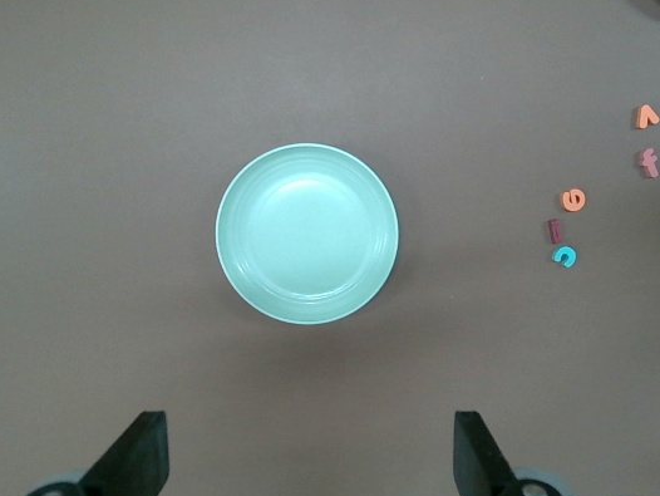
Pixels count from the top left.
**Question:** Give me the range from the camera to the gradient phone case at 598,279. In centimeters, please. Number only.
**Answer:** not found

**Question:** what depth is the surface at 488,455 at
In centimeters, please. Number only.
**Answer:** 12.1

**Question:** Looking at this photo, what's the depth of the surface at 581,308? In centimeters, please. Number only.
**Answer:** 56.9

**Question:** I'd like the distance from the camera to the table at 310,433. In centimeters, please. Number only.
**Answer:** 59.1

